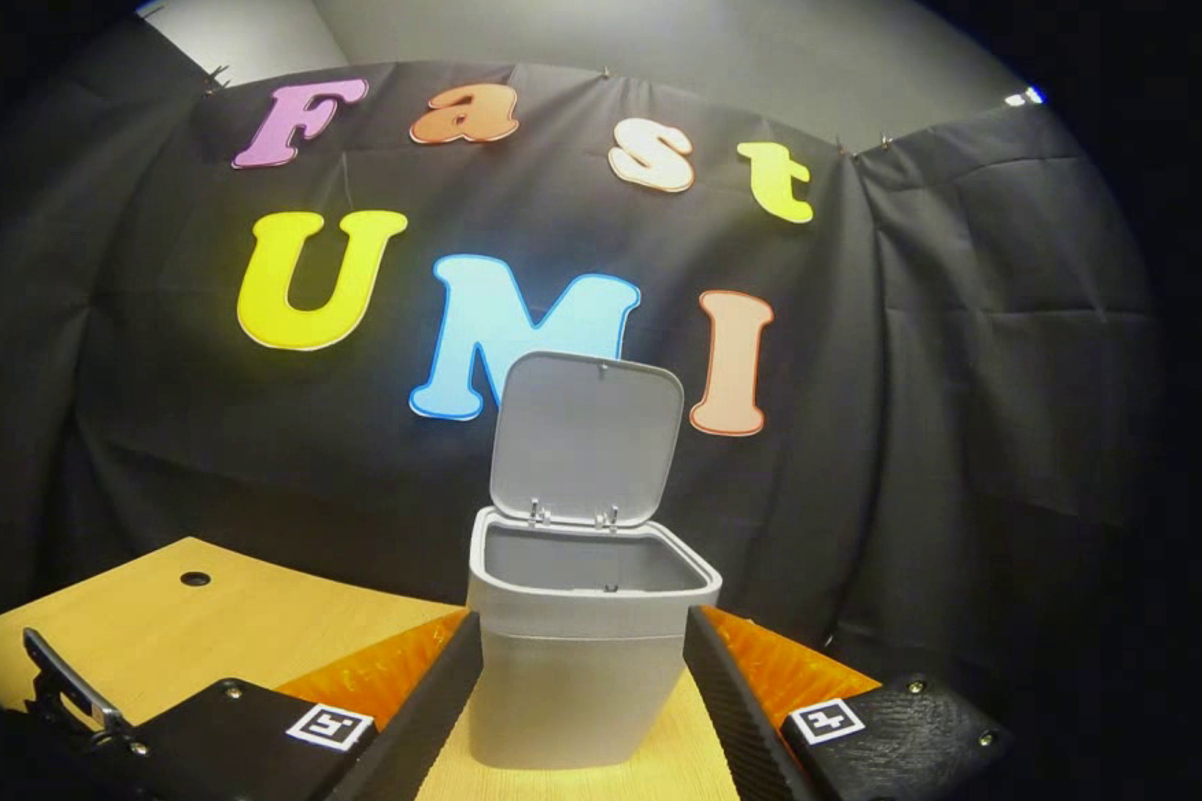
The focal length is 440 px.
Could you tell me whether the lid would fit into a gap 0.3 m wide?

Yes

